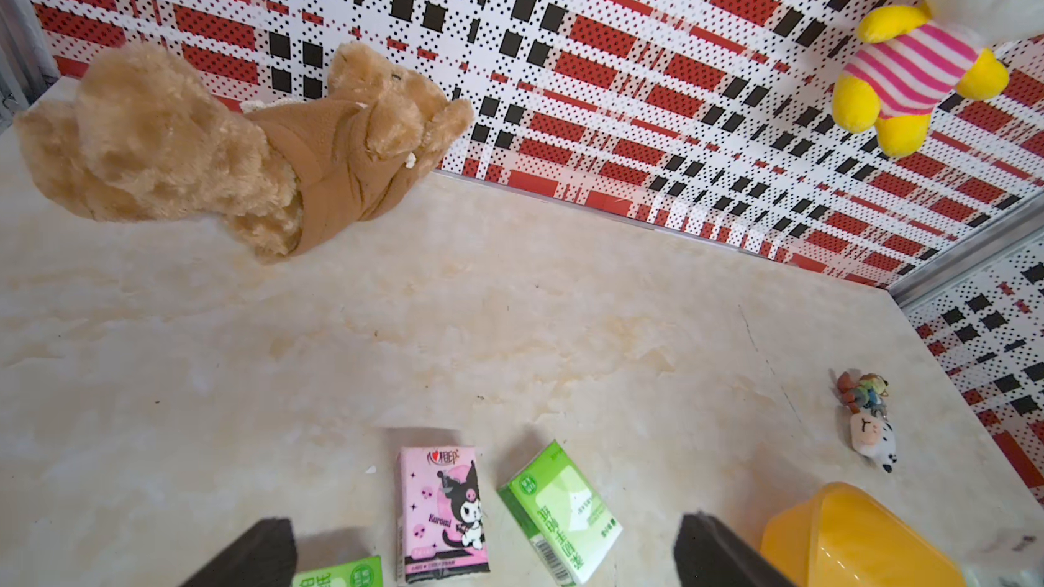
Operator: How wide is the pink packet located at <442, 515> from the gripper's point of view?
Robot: 0.052 m
